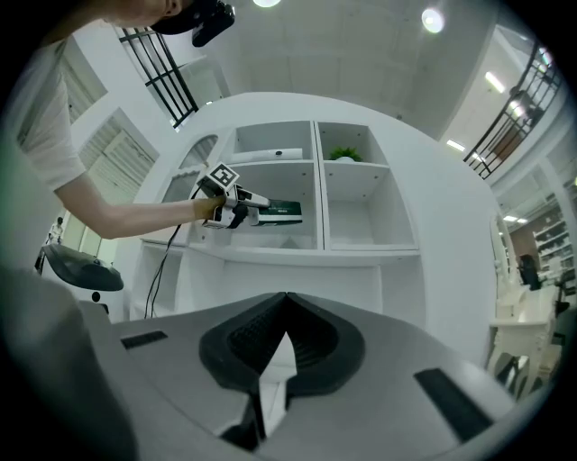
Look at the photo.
Q: For this image, determine the depth of the pack at column 279, row 212. Use centimeters.
A: 39.5
Q: Is point column 200, row 276 in front of point column 393, row 156, as seen from the camera?
A: yes
Q: Let me know the depth of point column 194, row 275. Use centimeters.
A: 37.4
Q: does the camera sit more than 70cm from point column 233, row 112
A: yes
Q: Tell me the distance from the viewpoint to point column 318, row 167. Use centimeters.
A: 43.2
Q: camera to point column 166, row 235 distance pls
Use centimeters.
A: 36.8
